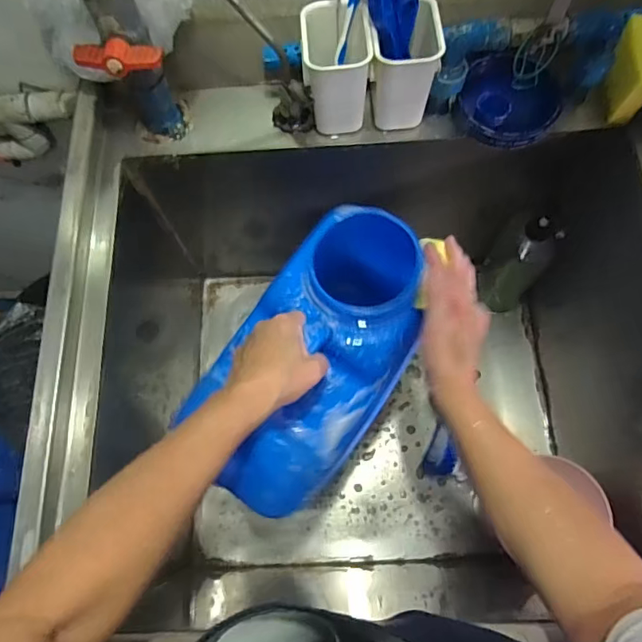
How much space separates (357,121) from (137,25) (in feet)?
0.83

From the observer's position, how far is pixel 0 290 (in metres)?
1.41

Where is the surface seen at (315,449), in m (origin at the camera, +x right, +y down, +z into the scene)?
(-0.006, 0.129, 0.501)

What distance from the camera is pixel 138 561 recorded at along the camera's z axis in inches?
12.55

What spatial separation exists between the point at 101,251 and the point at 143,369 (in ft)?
1.22

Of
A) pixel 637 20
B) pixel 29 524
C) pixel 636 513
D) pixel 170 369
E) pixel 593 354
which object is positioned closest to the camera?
pixel 29 524

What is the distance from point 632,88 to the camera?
1.768 ft

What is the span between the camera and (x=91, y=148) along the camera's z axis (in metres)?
0.58

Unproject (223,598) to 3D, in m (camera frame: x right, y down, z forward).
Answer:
(-0.153, 0.435, 0.781)

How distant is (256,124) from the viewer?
0.61 m

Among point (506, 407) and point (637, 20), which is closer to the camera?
point (637, 20)

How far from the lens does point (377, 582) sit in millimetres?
786

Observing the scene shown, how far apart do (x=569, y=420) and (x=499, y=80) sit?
56.2cm

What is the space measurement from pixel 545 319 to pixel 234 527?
25.26 inches

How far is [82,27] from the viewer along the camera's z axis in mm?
501

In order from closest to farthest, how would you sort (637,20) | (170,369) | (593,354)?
1. (637,20)
2. (593,354)
3. (170,369)

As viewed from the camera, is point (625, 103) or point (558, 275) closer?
point (625, 103)

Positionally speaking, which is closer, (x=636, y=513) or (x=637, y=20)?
(x=637, y=20)

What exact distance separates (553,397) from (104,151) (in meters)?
0.79

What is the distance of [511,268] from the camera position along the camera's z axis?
2.572 ft

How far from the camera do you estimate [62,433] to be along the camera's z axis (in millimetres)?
492

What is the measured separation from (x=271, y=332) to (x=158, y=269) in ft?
1.78

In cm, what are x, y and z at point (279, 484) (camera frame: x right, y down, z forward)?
(-3.9, 15.6, 47.4)
